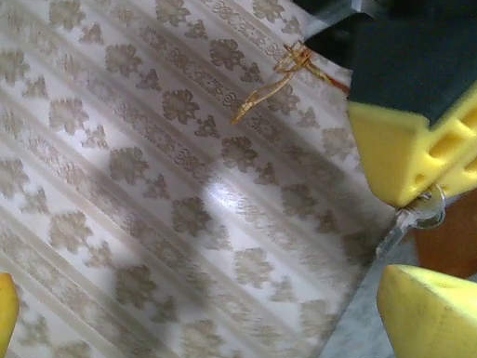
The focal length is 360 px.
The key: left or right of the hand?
Right
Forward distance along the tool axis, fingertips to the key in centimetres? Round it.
4 centimetres
